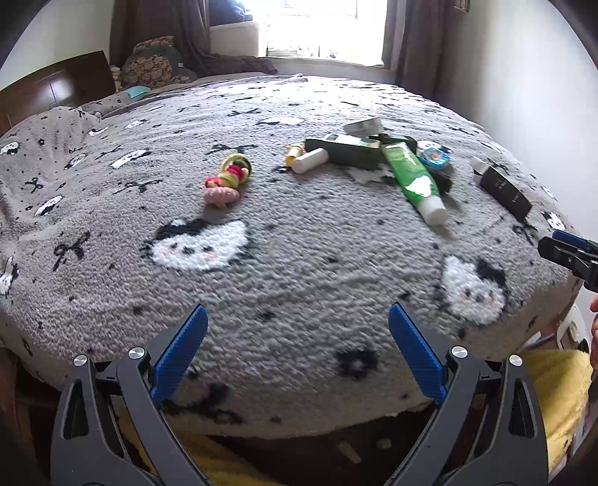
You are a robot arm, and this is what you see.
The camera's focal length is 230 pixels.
larger camera distance the surface at <336, 92> or the surface at <404, 237> = the surface at <336, 92>
measured depth of the surface at <268, 363> = 13cm
the surface at <205, 209>/the surface at <176, 341> farther from lens = the surface at <205, 209>
the surface at <188, 131> rearward offset from the surface at <147, 337> = 28cm
the surface at <176, 341> / the surface at <147, 337> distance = 9cm
